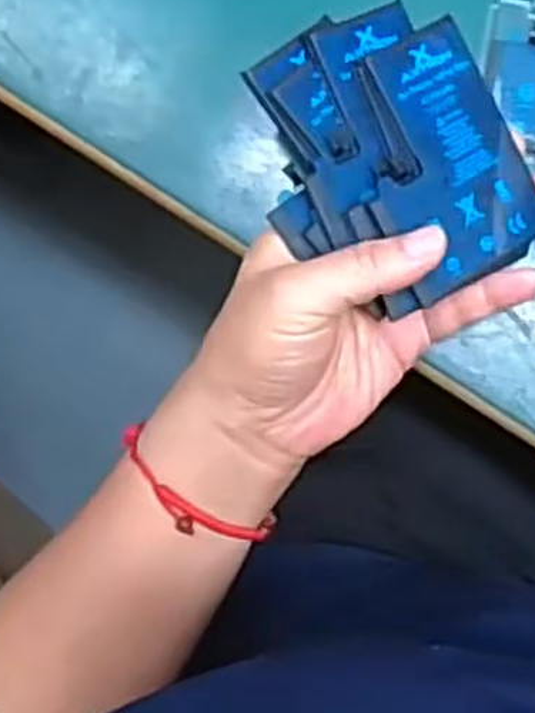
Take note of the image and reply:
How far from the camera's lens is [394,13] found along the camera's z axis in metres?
0.376

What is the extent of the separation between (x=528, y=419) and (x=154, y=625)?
0.164 m

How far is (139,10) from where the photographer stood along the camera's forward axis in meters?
0.428

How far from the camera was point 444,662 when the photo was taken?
1.082ft

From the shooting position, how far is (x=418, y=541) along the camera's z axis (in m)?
0.557

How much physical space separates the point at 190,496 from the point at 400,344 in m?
0.097

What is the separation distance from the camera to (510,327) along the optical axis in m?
0.412

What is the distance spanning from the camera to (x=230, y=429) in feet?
1.255

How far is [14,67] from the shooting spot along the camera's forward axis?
0.433 m

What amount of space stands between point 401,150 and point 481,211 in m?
0.038

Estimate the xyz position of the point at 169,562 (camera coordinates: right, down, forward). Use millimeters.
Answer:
(-35, 75, 394)

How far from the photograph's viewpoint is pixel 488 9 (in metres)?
0.407

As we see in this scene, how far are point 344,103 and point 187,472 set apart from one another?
0.483 feet

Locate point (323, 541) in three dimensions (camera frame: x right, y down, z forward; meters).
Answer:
(0.029, 0.090, 0.524)

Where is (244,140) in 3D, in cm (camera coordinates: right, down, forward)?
(-0.9, -8.9, 41.9)

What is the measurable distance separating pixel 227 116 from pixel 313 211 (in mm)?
76

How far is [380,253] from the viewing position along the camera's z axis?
0.351 metres
